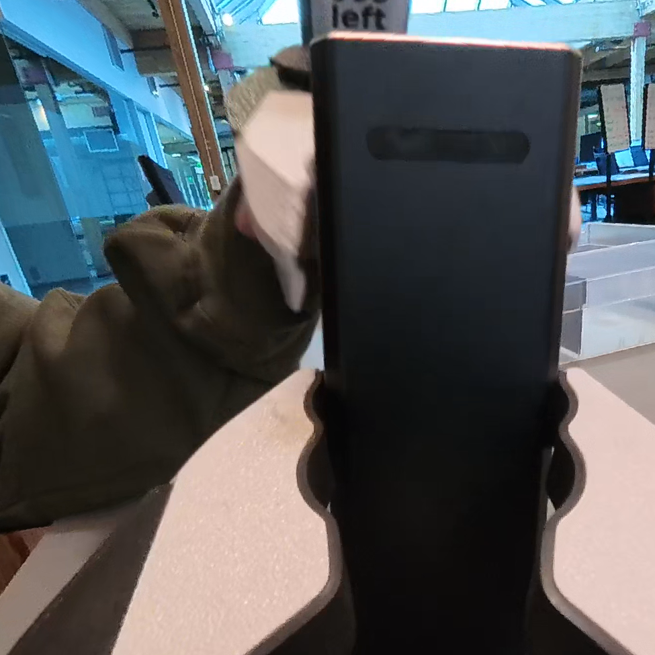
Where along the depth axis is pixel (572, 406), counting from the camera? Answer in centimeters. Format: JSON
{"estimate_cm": 10.2}
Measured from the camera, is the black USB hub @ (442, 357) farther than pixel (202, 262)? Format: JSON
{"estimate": false}
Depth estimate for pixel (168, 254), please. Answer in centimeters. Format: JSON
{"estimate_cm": 31.3}
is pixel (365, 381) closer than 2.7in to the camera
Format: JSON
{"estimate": false}
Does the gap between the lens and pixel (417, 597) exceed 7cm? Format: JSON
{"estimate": true}
